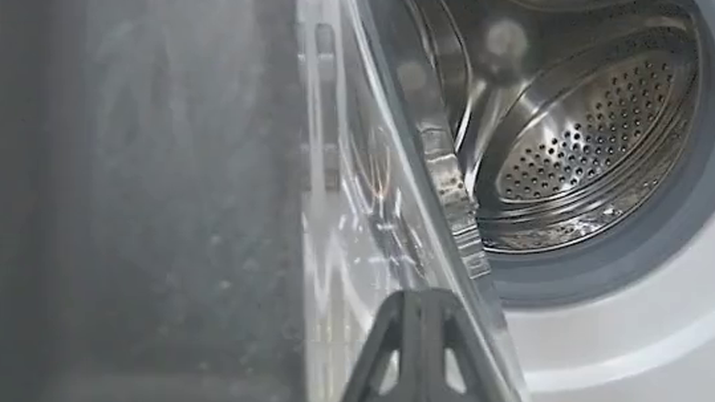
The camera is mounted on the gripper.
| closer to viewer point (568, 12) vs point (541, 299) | Point (541, 299). |
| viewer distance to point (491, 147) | 89.1 centimeters. |
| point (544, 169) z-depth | 87.8 centimeters. |
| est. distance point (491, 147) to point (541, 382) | 39.5 centimeters. |
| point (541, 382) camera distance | 58.0 centimeters. |
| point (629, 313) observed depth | 55.1 centimeters. |
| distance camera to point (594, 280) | 54.6 centimeters. |
